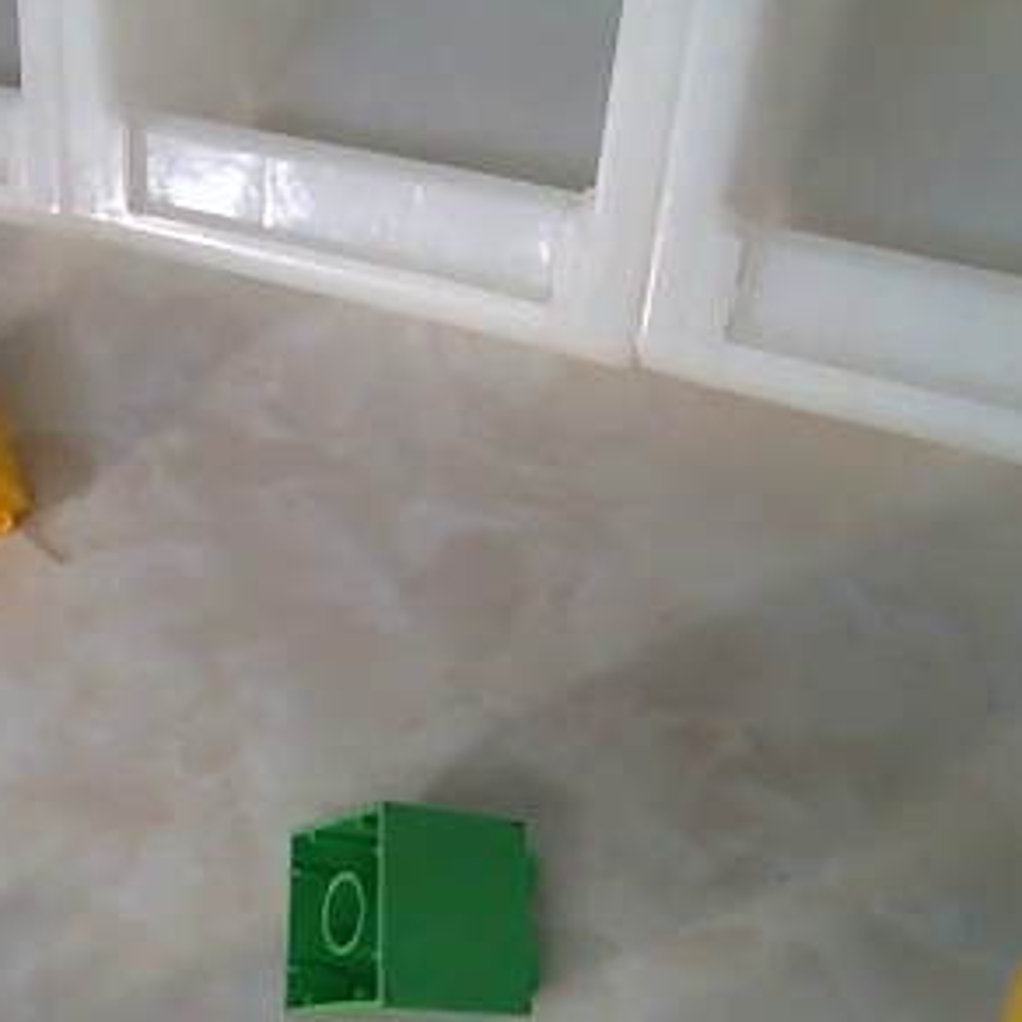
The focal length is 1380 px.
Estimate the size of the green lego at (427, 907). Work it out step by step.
True size ~ 4.2 cm
Opposite edges: (288, 905), (530, 909)
Size in the image = sqrt((530 - 288)**2 + (909 - 905)**2) = 242 px
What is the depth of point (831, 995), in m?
0.219
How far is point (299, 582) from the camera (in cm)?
27.5
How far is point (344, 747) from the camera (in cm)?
25.8
